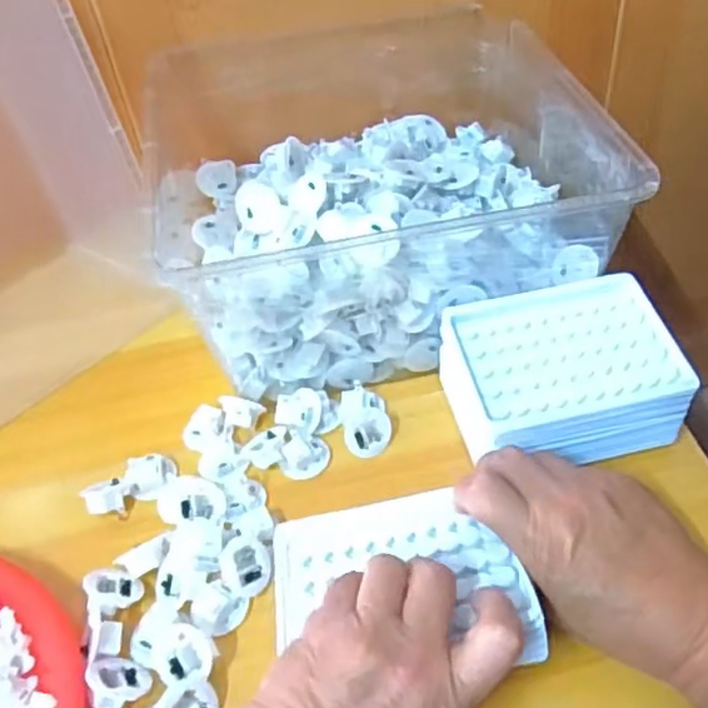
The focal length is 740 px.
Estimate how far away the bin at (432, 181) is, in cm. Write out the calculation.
Opposite edges: (150, 178), (660, 178)
Real span ≈ 40.0 cm
Apparent span = 660 − 150 = 510 px
Depth = focal length × real span / apparent span = 740 × 40.0 / 510 = 58.0 cm
